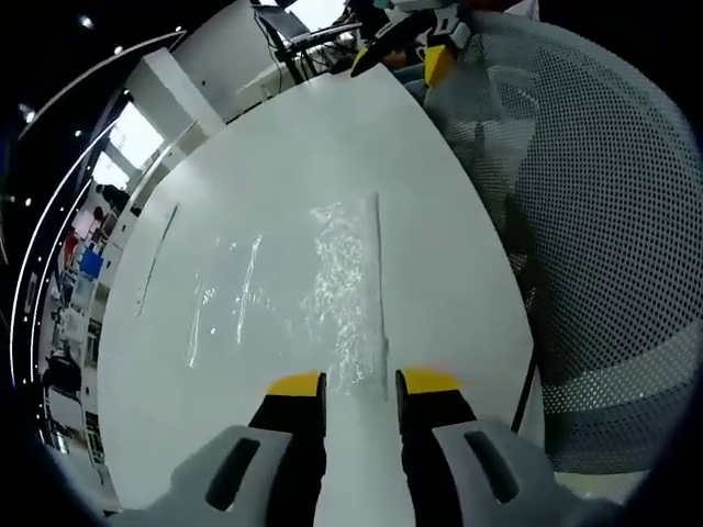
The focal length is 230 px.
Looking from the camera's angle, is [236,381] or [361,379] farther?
[236,381]

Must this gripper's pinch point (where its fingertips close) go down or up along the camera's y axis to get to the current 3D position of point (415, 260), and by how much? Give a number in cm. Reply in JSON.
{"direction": "up", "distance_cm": 5.3}

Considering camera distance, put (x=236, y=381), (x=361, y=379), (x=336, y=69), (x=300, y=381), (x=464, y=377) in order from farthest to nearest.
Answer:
(x=336, y=69) > (x=236, y=381) > (x=361, y=379) > (x=464, y=377) > (x=300, y=381)

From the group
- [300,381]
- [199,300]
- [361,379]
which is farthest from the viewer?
[199,300]

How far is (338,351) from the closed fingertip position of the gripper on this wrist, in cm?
3.8

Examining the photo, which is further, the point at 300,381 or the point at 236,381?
the point at 236,381

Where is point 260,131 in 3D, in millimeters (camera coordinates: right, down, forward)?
(-225, -310, 445)

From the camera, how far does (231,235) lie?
275 mm

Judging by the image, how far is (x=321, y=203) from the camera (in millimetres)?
237

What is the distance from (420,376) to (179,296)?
337 millimetres

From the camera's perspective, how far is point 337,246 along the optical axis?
203mm

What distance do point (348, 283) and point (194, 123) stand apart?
158.68 inches

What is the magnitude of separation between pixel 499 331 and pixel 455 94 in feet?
0.865

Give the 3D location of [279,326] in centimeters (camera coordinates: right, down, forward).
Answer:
(-6.6, 5.3, 18.5)

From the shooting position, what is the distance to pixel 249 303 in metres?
0.209

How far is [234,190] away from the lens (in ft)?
1.103

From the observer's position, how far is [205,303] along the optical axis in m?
0.235

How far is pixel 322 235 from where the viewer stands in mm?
216

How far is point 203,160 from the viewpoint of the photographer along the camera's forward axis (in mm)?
547

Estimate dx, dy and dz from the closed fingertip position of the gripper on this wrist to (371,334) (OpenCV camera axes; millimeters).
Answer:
(13, -1, 33)

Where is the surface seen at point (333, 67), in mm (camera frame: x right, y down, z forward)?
(-75, -610, 527)

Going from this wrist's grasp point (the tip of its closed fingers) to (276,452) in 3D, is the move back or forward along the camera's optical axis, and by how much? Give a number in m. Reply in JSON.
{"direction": "back", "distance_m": 0.077}

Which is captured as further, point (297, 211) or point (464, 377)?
point (297, 211)

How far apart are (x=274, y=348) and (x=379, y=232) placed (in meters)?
0.133

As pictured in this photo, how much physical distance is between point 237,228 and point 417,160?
0.236 metres

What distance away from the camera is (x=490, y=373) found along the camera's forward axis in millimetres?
117

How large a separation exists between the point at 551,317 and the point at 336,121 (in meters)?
0.381
